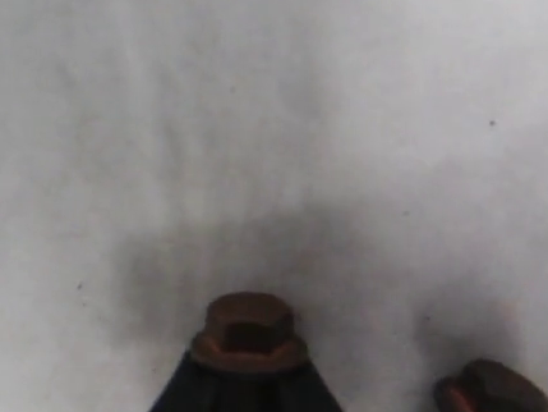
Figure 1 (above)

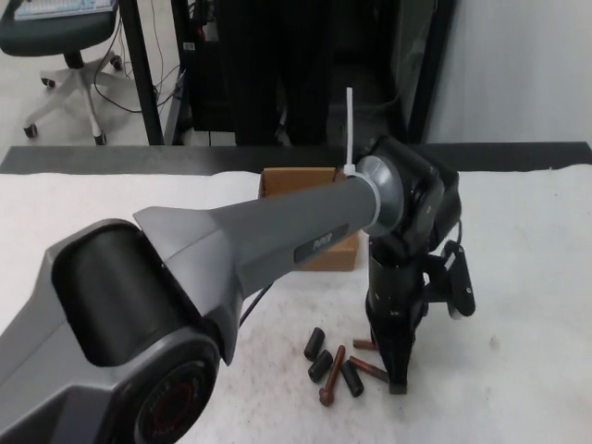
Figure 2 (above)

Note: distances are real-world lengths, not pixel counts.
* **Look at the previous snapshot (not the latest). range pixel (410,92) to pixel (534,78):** 20 millimeters.
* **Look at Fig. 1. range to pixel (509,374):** 120 millimeters.
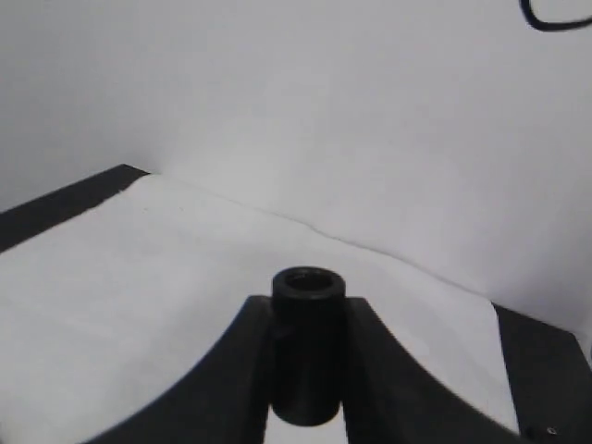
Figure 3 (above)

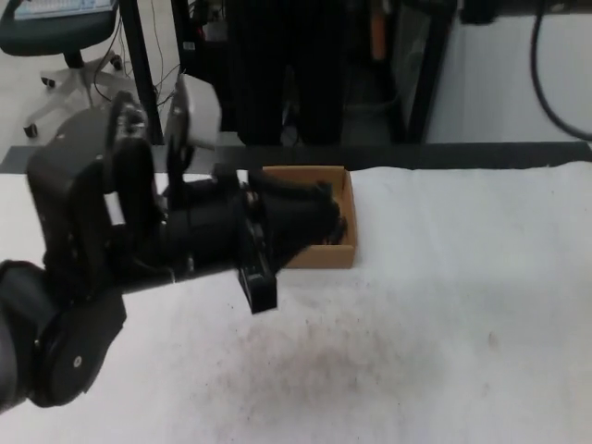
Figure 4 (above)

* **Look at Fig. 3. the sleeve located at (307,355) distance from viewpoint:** 102 millimeters.
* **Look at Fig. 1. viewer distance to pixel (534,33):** 110 millimeters.
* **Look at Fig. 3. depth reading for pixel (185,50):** 677 millimeters.
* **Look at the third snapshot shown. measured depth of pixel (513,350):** 609 millimeters.
